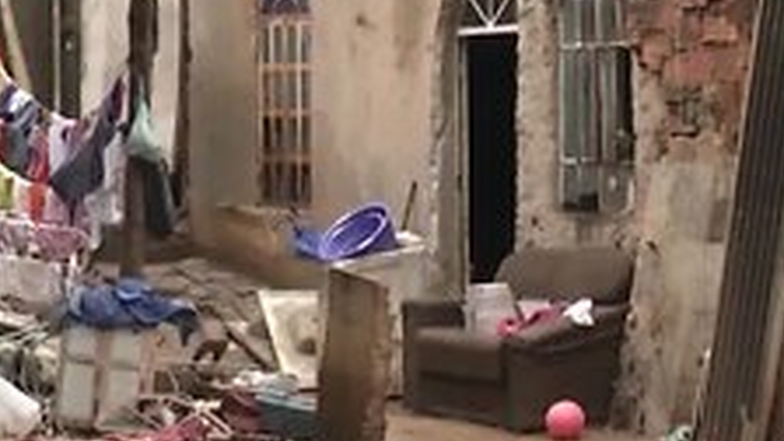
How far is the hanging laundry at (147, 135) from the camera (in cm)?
1252.3
